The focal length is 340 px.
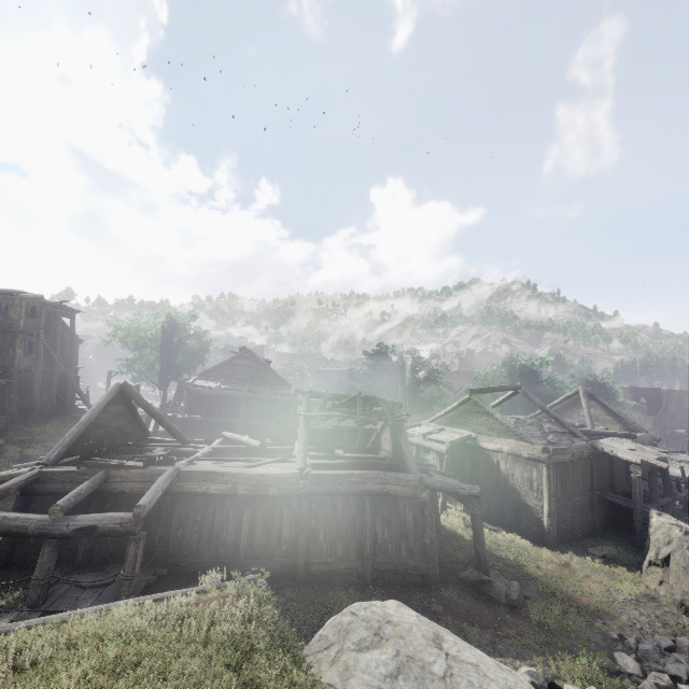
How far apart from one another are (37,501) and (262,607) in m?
10.7

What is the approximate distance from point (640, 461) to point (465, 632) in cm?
1534

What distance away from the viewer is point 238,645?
15.1 feet

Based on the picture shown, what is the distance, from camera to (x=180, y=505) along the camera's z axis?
12188 mm

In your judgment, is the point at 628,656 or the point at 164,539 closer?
the point at 628,656

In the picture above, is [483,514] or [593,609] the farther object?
[483,514]

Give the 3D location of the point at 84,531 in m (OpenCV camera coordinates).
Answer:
(-7.39, 5.31, 9.79)

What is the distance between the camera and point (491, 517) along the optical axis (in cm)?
2027

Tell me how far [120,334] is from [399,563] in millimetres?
35760

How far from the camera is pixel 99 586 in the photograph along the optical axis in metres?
10.3

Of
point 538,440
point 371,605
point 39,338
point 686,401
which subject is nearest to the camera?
point 371,605

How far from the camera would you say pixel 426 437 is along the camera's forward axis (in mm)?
22734

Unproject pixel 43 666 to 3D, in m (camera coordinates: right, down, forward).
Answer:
(-3.44, 3.68, 3.94)

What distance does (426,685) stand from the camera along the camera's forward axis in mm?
7000

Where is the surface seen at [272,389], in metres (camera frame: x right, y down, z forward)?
(-6.55, 4.09, 31.53)

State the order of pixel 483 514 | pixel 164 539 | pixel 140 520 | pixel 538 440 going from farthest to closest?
pixel 483 514, pixel 538 440, pixel 164 539, pixel 140 520

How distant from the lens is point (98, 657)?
13.3ft

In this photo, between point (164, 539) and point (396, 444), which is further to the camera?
point (396, 444)

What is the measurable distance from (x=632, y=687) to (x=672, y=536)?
8.94 metres

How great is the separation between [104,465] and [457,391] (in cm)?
5168

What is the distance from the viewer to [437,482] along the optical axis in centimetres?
1340

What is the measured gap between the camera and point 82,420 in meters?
14.4

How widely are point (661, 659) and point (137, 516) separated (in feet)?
49.9
